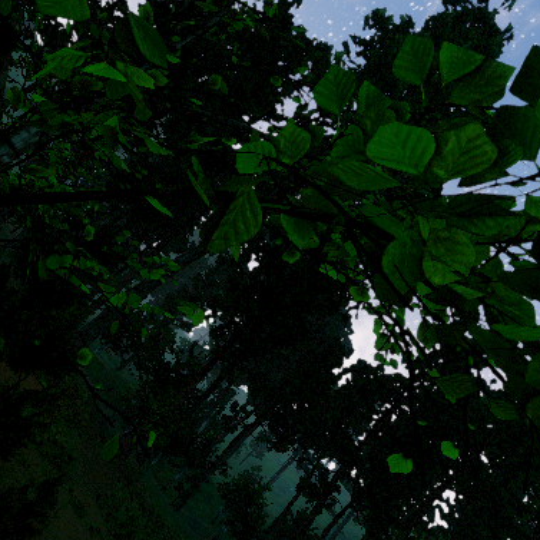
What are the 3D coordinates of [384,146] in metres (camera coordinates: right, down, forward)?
(0.38, -0.42, 1.54)

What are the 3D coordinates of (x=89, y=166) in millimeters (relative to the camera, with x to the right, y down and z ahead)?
(-25359, -14643, 61185)

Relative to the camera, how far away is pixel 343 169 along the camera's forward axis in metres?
1.80

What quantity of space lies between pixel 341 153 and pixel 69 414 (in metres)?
29.2

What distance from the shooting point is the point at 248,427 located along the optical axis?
49.9 meters

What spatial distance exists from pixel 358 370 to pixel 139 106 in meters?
50.3

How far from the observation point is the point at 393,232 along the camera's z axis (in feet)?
6.79

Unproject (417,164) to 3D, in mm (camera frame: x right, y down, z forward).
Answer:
(498, -370, 1591)

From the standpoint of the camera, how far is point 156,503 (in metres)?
33.5

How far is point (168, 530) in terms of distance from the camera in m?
30.2

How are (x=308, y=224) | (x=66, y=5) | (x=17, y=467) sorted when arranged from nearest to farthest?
(x=66, y=5), (x=308, y=224), (x=17, y=467)

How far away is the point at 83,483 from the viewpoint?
24.9 metres

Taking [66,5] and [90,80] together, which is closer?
[66,5]

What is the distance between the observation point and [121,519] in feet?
86.2

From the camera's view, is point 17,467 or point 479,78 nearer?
point 479,78

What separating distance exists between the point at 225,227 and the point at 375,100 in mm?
1670

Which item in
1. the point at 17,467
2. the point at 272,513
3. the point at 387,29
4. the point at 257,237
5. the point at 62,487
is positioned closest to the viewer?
the point at 17,467

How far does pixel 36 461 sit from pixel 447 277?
23844 millimetres

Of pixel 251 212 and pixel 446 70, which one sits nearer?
pixel 251 212

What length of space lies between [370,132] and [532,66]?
1369 millimetres

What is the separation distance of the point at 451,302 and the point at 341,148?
1635mm

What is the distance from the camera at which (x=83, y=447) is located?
26.3 m

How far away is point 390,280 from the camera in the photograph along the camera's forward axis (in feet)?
7.23
